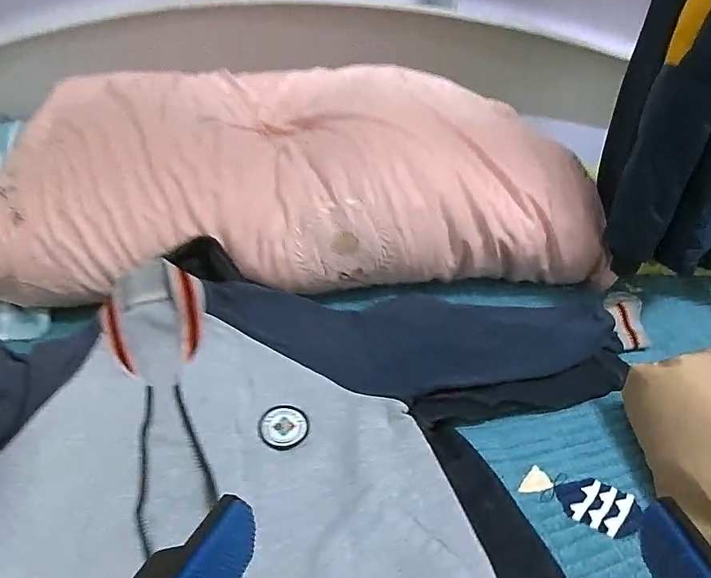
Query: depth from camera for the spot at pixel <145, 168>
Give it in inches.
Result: 22 inches
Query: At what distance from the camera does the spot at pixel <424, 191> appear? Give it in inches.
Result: 24 inches
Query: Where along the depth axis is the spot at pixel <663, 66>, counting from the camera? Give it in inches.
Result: 19 inches
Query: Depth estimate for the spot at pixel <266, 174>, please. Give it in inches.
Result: 23 inches
